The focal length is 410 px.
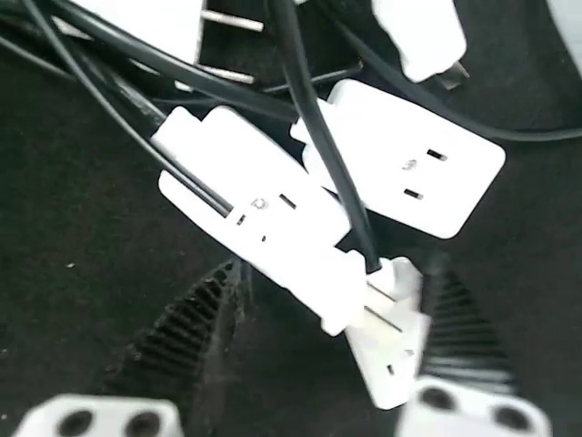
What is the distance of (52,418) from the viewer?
2.75 inches

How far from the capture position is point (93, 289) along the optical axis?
0.442ft

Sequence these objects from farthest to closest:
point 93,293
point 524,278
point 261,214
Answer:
point 524,278, point 93,293, point 261,214

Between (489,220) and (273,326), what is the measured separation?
0.085 metres

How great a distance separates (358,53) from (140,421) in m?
0.105

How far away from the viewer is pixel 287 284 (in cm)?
11.7

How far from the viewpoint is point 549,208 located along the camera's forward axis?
0.480ft

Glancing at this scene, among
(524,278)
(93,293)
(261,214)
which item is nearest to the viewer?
(261,214)

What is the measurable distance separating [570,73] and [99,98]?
5.46 inches

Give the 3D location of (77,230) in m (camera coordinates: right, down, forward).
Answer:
(-0.064, 0.006, 0.127)

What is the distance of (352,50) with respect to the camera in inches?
4.69

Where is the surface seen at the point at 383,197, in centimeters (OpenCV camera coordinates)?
(2.8, -0.4, 11.8)

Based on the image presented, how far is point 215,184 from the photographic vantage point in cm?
11.0

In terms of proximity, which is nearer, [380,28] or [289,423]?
[380,28]

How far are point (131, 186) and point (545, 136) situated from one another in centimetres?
13.2

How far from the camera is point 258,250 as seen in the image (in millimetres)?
116

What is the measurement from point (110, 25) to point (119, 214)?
0.179ft

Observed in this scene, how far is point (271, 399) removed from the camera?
161mm

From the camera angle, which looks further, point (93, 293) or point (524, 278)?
point (524, 278)

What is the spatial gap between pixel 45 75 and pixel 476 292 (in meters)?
0.158

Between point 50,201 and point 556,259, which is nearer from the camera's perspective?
point 50,201

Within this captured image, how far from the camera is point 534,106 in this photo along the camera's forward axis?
0.433 ft

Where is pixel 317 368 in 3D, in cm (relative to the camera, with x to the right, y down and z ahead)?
(1.2, 6.0, 15.8)
